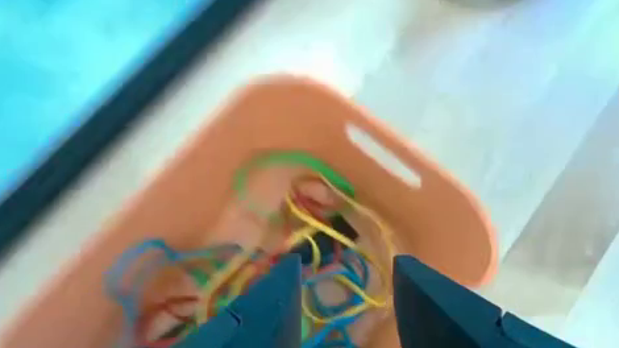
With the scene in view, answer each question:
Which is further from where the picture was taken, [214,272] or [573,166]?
[573,166]

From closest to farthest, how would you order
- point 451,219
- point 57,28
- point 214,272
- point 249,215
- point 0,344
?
point 0,344 < point 451,219 < point 214,272 < point 249,215 < point 57,28

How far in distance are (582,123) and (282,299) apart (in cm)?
29.7

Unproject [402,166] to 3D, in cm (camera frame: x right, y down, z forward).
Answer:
(4.6, -0.3, 21.3)

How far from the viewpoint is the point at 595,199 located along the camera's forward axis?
0.913 feet

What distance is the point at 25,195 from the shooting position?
0.25 meters

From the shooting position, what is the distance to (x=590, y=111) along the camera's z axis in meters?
0.30

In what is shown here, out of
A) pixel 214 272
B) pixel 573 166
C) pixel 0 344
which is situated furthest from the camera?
pixel 573 166

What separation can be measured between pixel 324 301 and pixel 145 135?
161 mm

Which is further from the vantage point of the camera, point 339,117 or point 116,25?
point 116,25

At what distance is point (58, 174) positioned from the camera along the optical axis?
0.26 metres

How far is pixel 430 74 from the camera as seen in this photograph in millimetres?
307

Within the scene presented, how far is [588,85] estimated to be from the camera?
30.7 cm

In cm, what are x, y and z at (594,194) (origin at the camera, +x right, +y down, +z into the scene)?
(18.4, 1.3, 28.0)

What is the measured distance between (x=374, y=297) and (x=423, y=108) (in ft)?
0.43

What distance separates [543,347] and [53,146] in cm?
29.0

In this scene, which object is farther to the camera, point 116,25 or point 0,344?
point 116,25

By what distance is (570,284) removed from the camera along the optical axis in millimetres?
259

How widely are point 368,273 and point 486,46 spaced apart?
7.39 inches

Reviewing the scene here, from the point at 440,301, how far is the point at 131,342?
8.07 inches

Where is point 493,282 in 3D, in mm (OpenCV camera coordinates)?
(111, 66, 258)

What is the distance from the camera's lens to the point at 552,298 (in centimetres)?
25.6

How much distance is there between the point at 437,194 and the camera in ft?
0.68
